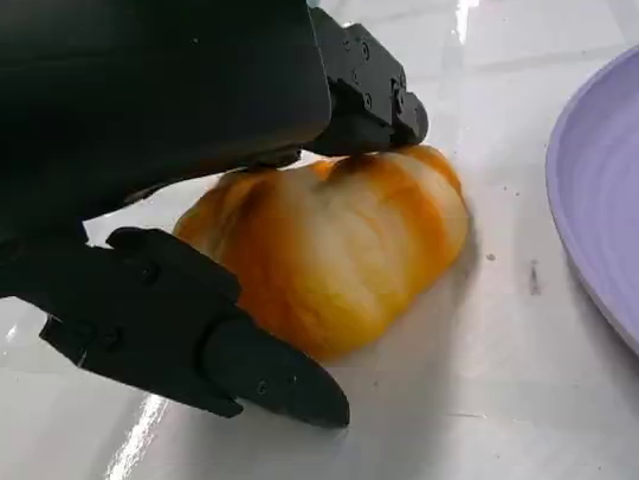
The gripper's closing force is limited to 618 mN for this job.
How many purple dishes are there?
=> There is one purple dish.
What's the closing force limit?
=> 618 mN
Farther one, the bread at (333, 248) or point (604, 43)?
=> point (604, 43)
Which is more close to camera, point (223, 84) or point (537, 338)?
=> point (223, 84)
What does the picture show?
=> A black robotic gripper is positioned around a golden-brown piece of bread on a glossy white surface, with part of a purple dish at the right.
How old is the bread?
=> Can't tell from the photo.
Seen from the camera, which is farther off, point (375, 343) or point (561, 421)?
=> point (375, 343)
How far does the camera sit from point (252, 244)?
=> 0.131 m
